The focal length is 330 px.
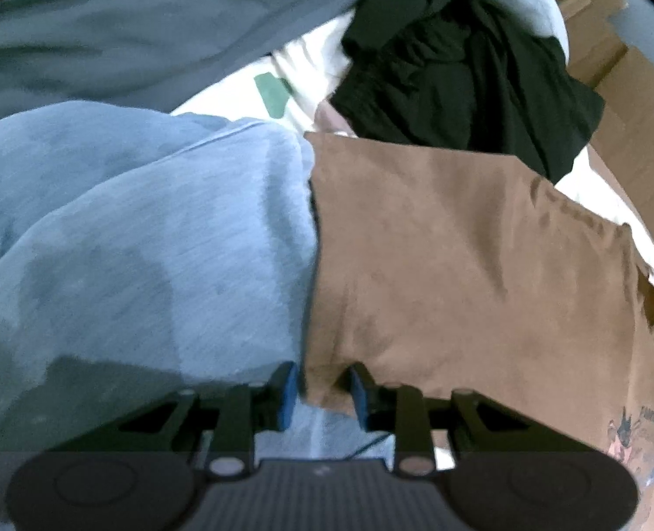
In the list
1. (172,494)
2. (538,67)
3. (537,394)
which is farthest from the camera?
(538,67)

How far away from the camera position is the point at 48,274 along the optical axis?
0.084 m

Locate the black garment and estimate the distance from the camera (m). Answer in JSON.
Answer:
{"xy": [465, 66], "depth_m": 0.242}

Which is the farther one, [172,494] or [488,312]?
[488,312]

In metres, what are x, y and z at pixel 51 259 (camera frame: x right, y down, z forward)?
(-0.096, -0.005, 0.085)

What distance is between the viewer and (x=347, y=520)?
1.63 inches

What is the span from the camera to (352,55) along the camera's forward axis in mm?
256

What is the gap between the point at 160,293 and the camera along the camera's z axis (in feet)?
0.356

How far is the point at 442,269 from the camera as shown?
0.178m

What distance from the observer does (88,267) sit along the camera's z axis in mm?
94

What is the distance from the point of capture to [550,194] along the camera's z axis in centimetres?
22.9

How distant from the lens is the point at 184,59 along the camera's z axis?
206 millimetres

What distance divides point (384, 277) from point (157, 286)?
0.104m

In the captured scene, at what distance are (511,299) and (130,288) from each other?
20.8 cm

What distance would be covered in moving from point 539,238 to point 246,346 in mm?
220

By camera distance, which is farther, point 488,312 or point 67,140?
point 488,312

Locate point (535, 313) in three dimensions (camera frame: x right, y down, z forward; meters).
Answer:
(0.143, 0.030, 0.191)

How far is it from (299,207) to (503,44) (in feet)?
0.906
